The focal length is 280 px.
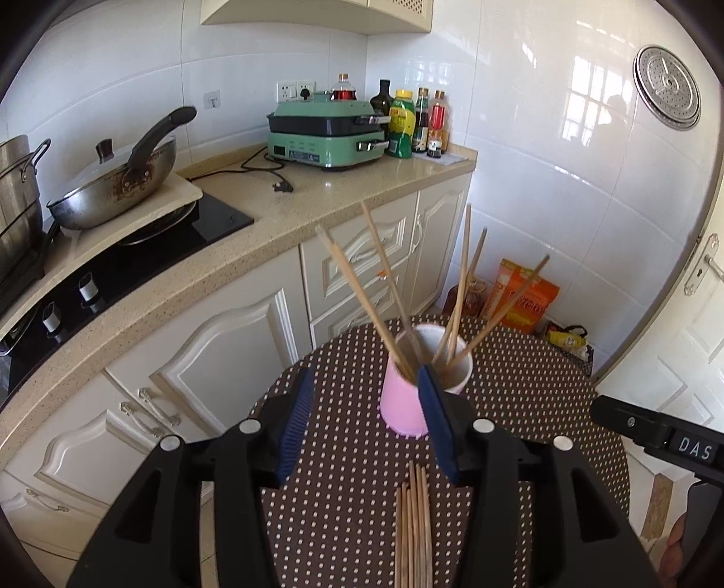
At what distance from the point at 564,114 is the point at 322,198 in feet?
2.707

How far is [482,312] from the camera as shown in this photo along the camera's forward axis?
1.110 m

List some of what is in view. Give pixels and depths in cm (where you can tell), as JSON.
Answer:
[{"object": "pink cup", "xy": [408, 388], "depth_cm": 22.2}, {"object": "wok", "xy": [118, 181]}, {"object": "green electric grill", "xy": [326, 136], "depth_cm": 58.1}, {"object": "kitchen counter", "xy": [317, 199], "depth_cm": 52.2}, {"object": "round desk", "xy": [521, 385], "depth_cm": 33.3}]

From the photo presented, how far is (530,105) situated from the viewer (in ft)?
2.044

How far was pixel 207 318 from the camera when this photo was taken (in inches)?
15.38

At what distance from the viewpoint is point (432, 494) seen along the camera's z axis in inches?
9.31

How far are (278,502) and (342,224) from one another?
0.476m

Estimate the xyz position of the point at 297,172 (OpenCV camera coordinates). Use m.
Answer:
(-0.172, -0.338, 0.655)

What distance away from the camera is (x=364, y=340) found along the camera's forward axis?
0.386 meters

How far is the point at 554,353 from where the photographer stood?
1.210 feet

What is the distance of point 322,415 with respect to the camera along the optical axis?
30.2cm

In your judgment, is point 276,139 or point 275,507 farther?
point 276,139

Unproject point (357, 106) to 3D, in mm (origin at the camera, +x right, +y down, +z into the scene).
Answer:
(-17, -491, 574)

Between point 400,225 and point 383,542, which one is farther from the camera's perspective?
point 400,225

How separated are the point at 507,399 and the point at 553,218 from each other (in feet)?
2.597

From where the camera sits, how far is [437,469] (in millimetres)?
257

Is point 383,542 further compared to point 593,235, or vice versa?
point 593,235

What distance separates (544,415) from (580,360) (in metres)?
0.792
